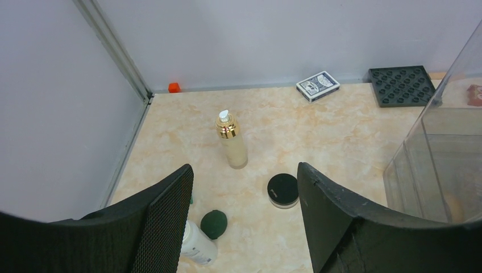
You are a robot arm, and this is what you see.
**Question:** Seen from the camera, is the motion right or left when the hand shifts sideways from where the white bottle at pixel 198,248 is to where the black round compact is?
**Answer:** right

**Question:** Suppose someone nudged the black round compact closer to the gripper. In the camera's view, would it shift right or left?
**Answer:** left

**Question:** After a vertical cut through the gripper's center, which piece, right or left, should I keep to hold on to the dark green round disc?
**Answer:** left

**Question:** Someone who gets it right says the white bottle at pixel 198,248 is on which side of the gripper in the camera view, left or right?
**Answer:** left

